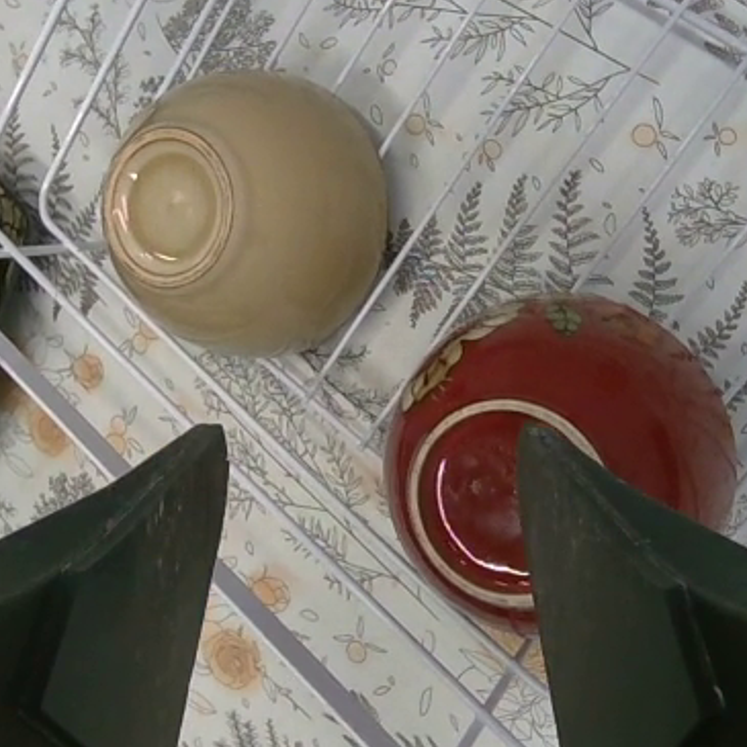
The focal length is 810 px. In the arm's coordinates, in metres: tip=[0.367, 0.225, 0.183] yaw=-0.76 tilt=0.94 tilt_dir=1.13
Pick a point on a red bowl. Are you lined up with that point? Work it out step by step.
Red bowl: at (578, 365)
Spot straight below the gripper: (491, 408)
Error right in the image ≈ 0.022 m
Error up in the image ≈ 0.012 m
Image right, in the arm's axes = (cos(yaw), sin(yaw)) = (cos(-0.76), sin(-0.76)) = (0.725, -0.689)
Image up, in the arm's axes = (-sin(yaw), cos(yaw)) = (0.689, 0.725)
Move = error right * image right + error up * image up = 0.022 * (0.725, -0.689) + 0.012 * (0.689, 0.725) = (0.024, -0.006) m
Target = tip + move = (0.367, 0.225) + (0.024, -0.006) = (0.391, 0.219) m
Length of the move = sqrt(0.024^2 + (-0.006)^2) = 0.025 m
Lined up (within 0.02 m)? 0.025 >= 0.02, so no
